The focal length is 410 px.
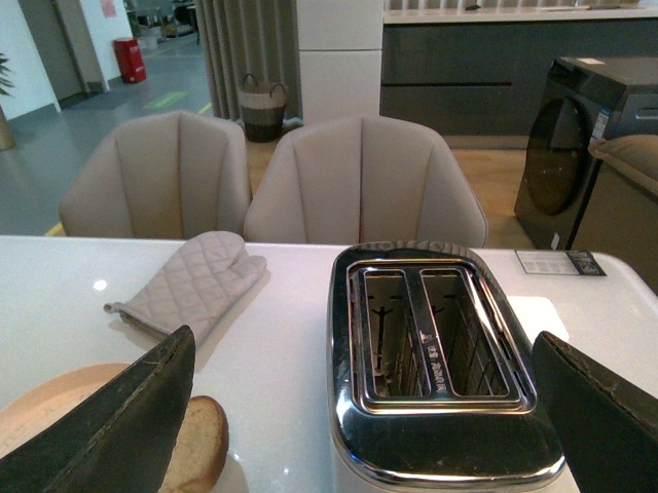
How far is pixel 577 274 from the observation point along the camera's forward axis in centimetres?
68.8

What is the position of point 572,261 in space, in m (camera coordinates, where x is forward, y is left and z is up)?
(0.721, -0.431, -0.018)

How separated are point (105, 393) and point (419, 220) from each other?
34.28 inches

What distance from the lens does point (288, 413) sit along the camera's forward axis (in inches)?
18.75

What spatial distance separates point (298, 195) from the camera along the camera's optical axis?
88.5 centimetres

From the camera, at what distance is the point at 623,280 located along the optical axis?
67.6cm

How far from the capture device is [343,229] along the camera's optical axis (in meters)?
0.926

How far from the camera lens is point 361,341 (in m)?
0.311

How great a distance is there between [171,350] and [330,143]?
2.752 feet

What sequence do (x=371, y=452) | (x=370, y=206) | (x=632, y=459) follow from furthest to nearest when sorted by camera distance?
(x=370, y=206) > (x=371, y=452) > (x=632, y=459)

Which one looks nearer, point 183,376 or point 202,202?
point 183,376

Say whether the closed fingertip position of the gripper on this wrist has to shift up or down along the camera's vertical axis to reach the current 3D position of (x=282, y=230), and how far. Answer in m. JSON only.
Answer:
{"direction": "up", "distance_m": 0.066}

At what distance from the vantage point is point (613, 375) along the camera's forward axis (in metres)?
0.081

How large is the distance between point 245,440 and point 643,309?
1.999 ft

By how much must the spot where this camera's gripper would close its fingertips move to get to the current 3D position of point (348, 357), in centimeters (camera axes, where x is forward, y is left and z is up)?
(19.7, -0.6, -5.5)

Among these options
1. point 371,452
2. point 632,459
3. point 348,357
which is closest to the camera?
point 632,459

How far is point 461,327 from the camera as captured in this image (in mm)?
390

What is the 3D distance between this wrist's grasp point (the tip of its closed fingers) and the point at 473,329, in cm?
28.2

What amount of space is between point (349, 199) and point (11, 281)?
0.649 meters

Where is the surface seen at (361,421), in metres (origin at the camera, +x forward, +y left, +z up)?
(0.257, -0.020, -0.107)

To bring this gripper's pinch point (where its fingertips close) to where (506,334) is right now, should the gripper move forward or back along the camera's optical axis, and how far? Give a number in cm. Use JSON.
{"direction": "forward", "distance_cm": 21.7}

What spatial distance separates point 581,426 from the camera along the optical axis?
82mm

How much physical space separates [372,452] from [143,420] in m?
0.197

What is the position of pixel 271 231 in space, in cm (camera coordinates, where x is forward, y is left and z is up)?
(84.3, 11.7, 4.0)

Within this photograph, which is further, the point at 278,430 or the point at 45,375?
the point at 45,375

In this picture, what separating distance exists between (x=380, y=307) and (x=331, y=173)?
1.749 ft

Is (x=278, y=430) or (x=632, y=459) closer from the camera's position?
(x=632, y=459)
